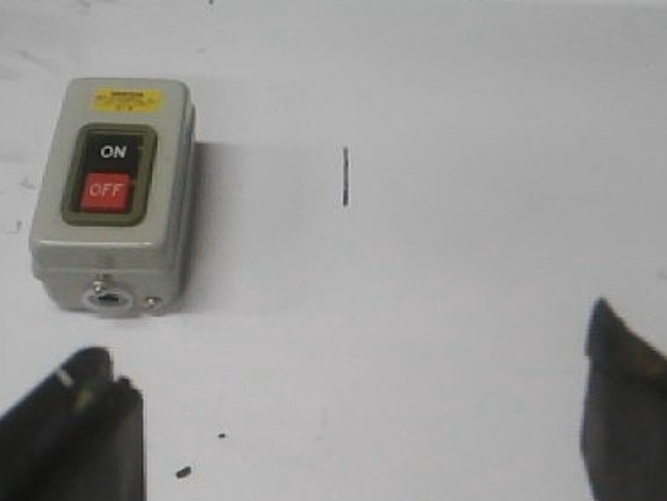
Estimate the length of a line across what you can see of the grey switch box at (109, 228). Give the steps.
Real size ≈ 10.5 cm
Edges: (101, 313), (125, 79)
Size in the image = √((125 - 101)² + (313 - 79)²) = 235 px
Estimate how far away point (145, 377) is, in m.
0.361
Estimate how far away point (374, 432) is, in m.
0.351
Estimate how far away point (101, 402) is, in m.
0.101
